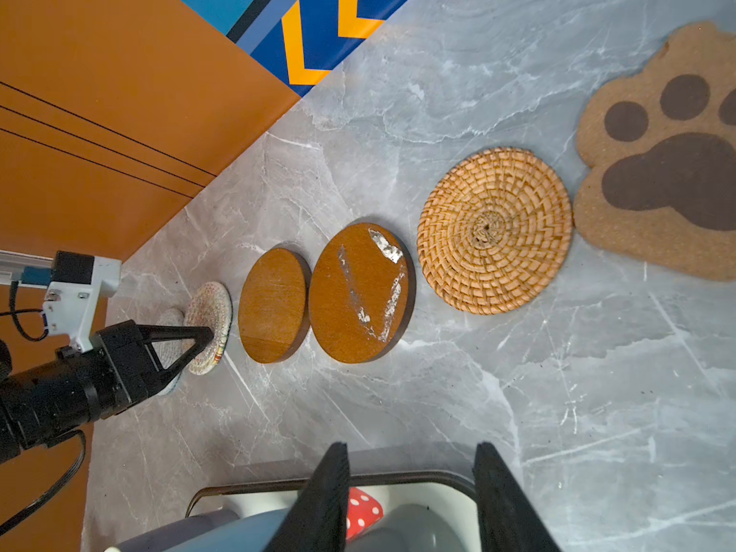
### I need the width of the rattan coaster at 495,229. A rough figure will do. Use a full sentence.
The span of the rattan coaster at 495,229 from edge to edge is 4 inches.

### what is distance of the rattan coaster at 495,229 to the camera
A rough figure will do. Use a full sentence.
The estimated depth of the rattan coaster at 495,229 from the camera is 8 inches.

